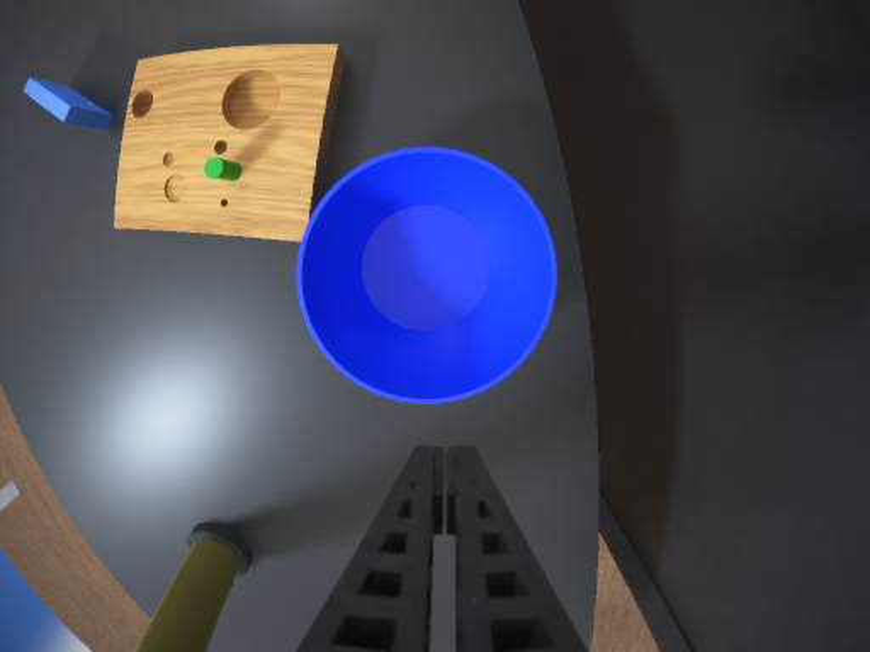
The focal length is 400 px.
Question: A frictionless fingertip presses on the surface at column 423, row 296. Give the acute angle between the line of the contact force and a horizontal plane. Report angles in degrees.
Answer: 90°.

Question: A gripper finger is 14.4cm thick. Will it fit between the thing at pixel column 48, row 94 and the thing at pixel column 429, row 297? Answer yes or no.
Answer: Yes.

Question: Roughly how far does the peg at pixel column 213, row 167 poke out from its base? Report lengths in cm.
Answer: 3.4cm.

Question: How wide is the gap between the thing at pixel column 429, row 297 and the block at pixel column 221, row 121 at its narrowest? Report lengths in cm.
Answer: 1.9cm.

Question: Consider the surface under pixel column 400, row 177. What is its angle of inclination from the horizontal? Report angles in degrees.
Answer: 62°.

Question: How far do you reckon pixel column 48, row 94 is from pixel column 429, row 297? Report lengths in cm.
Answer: 43.5cm.

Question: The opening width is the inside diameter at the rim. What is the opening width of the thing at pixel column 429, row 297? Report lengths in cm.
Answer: 17.2cm.

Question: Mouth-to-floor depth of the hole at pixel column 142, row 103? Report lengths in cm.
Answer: 1.8cm.

